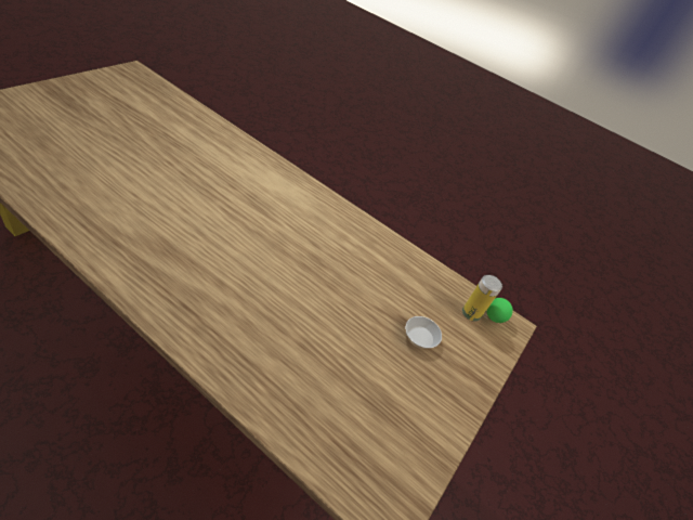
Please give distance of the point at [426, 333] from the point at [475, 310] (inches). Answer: 6
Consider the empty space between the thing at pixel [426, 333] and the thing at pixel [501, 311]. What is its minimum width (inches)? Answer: 6
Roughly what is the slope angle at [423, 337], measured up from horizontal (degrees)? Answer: 0
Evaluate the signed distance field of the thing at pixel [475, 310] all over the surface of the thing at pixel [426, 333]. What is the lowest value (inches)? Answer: 4
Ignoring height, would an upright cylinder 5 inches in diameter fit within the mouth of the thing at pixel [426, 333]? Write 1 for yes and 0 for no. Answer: 0
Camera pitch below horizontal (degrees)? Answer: 44
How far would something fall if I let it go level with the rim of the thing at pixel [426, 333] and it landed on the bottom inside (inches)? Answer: 1
